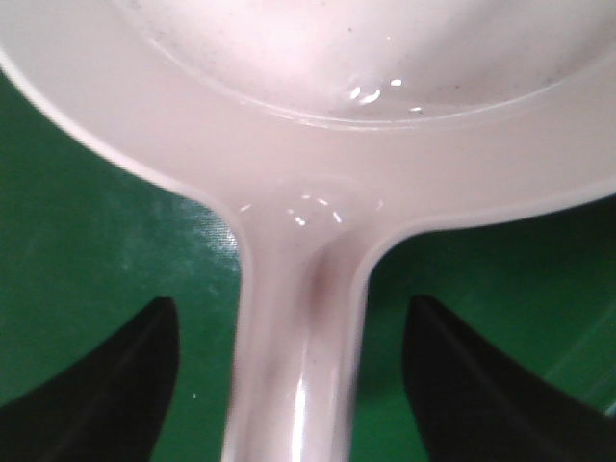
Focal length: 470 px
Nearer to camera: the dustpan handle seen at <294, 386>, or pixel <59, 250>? The dustpan handle seen at <294, 386>
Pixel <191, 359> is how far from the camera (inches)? About 8.3 in
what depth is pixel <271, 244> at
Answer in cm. About 10.9 cm
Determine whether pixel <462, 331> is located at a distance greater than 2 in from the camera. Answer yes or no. Yes
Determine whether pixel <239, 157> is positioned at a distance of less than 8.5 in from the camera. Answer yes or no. Yes
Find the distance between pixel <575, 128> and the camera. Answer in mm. About 109 mm
